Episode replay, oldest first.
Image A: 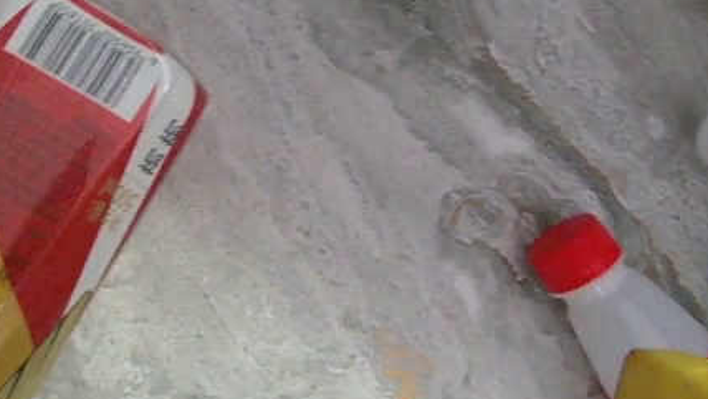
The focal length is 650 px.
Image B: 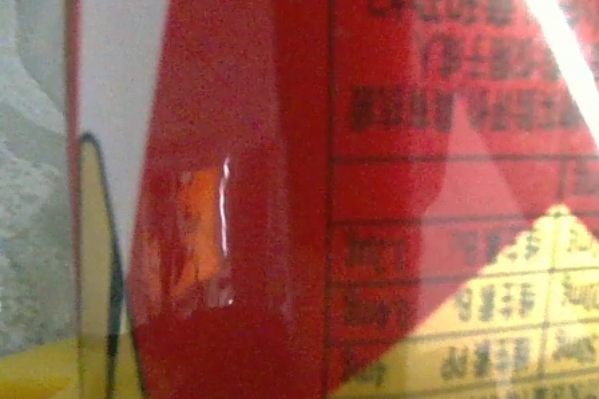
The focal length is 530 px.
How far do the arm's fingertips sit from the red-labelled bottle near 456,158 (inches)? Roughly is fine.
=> Around 2 inches.
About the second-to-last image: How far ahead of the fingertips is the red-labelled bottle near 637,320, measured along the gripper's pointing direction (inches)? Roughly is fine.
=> Around 4 inches.
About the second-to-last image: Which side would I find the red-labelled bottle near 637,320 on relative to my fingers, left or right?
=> Right.
